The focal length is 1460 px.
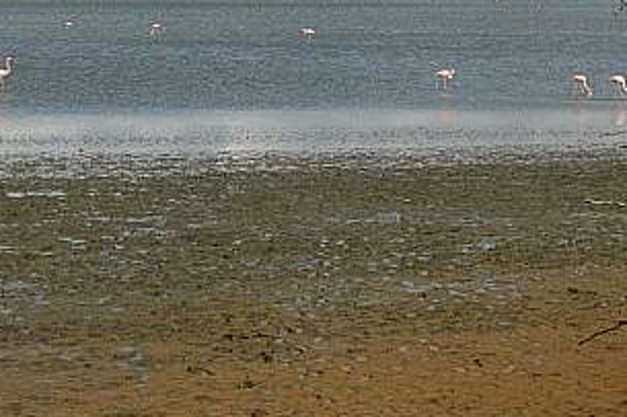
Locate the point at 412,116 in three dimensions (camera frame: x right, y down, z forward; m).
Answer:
(1.92, -1.81, 28.69)

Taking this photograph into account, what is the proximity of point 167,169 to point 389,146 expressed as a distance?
181 inches

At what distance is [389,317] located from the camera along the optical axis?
1190 cm

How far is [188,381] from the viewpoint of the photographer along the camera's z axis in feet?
33.1

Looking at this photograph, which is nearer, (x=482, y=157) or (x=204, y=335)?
(x=204, y=335)

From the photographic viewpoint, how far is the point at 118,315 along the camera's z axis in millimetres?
11799

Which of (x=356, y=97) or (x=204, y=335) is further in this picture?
(x=356, y=97)

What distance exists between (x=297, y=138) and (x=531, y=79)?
15.2 metres

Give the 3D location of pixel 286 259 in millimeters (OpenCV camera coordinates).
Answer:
(-257, 492, 14040)

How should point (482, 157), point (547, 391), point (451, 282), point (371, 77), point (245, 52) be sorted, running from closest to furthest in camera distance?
point (547, 391) < point (451, 282) < point (482, 157) < point (371, 77) < point (245, 52)

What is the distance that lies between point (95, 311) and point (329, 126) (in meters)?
15.1

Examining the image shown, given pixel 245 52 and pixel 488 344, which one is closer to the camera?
pixel 488 344

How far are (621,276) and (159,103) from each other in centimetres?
1837

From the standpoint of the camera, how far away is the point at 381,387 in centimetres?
1006

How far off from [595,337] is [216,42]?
4437cm

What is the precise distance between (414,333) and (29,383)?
3.08 meters

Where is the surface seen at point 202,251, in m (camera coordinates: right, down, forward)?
(-1.09, 0.42, 14.35)

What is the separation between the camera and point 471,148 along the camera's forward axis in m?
23.0

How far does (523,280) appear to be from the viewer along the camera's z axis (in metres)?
13.3

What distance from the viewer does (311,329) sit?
11520 mm

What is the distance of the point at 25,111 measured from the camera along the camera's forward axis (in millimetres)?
29104

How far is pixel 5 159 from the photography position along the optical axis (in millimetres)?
21222

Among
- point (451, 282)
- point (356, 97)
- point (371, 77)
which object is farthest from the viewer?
point (371, 77)
